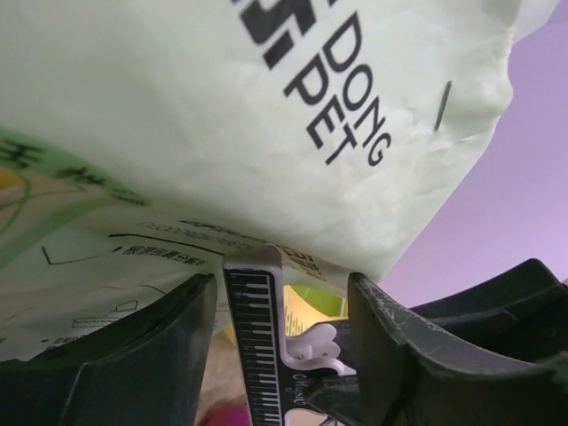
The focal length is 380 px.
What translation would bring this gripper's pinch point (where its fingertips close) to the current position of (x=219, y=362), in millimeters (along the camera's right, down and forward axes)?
(-61, 120, 225)

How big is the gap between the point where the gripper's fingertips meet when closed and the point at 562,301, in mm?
131

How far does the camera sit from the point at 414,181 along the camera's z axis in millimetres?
122

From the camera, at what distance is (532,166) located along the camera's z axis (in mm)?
634

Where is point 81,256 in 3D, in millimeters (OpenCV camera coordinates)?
(-54, 12, 104)

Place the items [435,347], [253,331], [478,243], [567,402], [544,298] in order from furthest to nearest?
1. [478,243]
2. [544,298]
3. [253,331]
4. [435,347]
5. [567,402]

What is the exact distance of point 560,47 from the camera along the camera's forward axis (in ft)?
2.15

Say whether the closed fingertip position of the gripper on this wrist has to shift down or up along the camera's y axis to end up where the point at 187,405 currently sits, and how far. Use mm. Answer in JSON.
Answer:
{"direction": "down", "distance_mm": 29}

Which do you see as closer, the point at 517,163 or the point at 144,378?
the point at 144,378

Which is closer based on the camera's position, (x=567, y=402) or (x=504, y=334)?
(x=567, y=402)

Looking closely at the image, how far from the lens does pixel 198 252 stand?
13.2 cm

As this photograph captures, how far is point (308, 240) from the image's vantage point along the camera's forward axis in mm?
111

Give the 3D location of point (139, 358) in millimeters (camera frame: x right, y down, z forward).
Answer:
(-29, 29, 77)

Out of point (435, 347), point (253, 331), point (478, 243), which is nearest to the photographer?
point (435, 347)

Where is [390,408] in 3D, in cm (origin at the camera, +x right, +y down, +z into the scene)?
(2.3, 4.2, 8.1)

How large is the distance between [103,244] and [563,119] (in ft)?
2.51

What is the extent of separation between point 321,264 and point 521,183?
645mm

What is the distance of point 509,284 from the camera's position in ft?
0.59

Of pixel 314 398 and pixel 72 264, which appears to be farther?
pixel 314 398

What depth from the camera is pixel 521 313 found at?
174 mm

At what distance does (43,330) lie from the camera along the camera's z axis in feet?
0.41

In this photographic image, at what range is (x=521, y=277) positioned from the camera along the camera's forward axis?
179 millimetres

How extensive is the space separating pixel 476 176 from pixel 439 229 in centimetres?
11.5

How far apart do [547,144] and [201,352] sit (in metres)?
0.72

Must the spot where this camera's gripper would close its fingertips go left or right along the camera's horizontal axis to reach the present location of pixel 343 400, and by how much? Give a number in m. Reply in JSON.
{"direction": "right", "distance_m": 0.026}

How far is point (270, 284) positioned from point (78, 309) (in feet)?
0.21

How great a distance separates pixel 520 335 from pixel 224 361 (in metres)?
0.28
